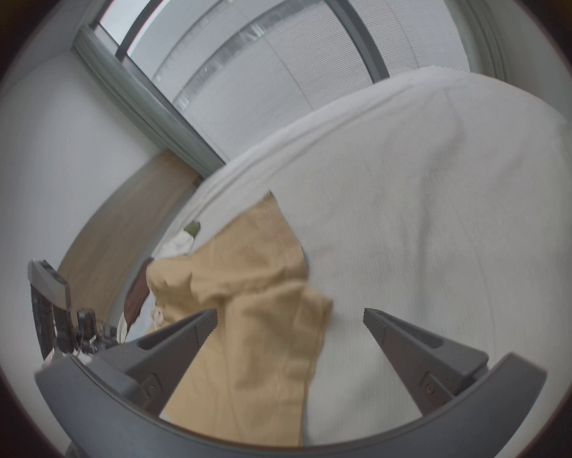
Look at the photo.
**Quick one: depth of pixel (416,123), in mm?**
220 millimeters

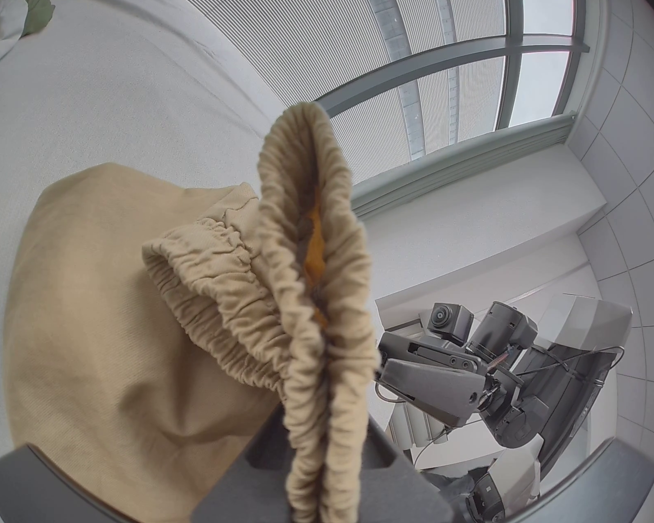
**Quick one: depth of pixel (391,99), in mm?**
1095 millimeters

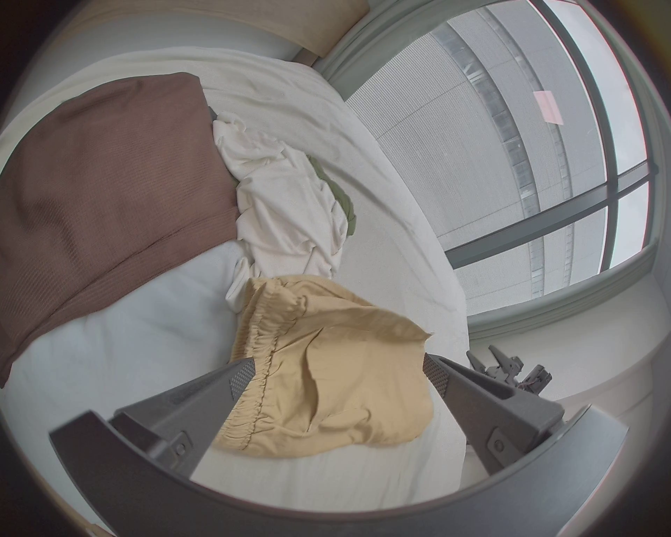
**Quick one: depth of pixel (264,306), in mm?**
130 millimeters

